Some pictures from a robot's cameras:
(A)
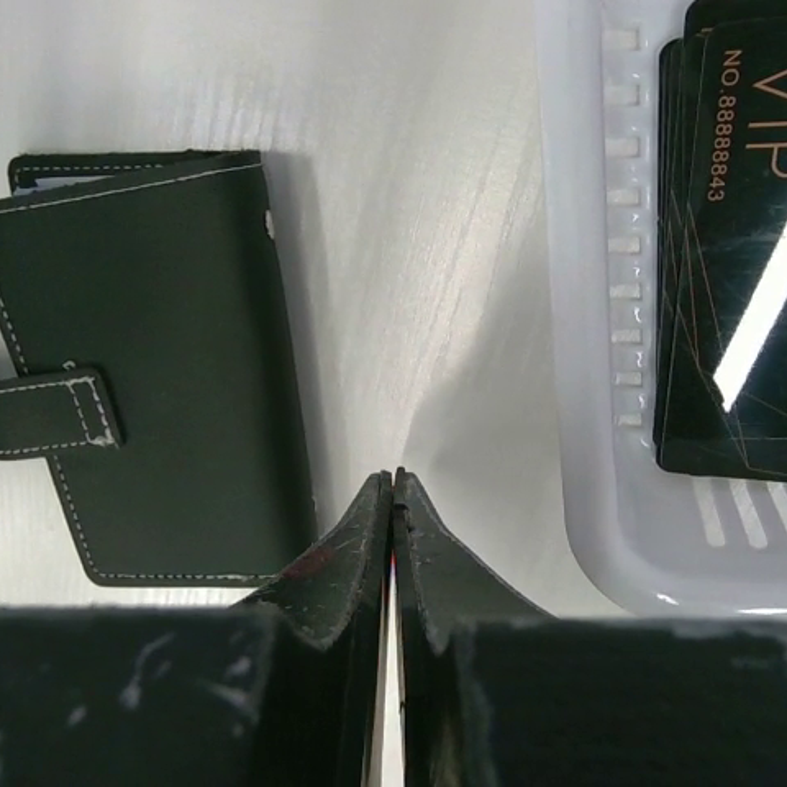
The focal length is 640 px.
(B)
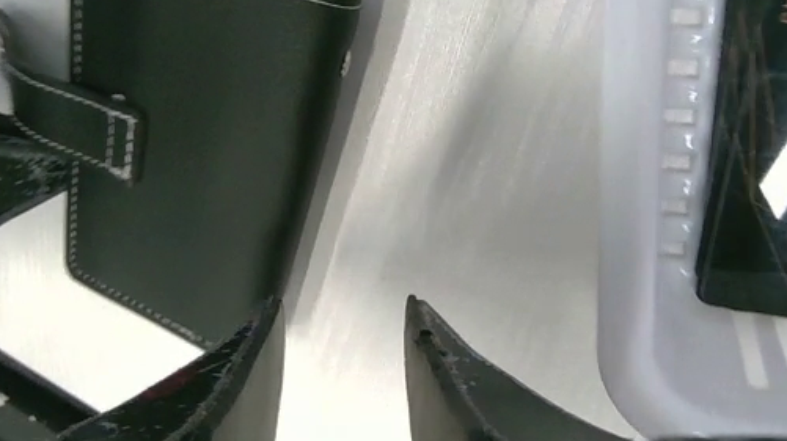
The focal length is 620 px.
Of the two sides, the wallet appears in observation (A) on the left.
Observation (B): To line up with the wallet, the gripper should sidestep left.
